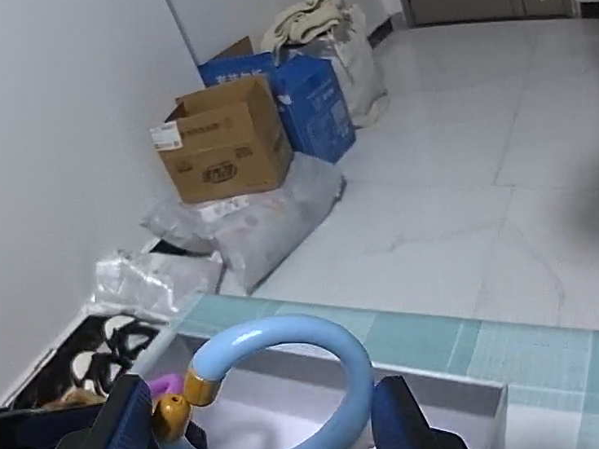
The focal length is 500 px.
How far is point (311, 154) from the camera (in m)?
1.311
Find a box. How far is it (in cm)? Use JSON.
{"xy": [224, 143], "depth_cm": 109.1}
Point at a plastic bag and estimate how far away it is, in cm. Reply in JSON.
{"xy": [134, 283], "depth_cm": 106.3}
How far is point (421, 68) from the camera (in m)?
1.780
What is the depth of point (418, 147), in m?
1.325
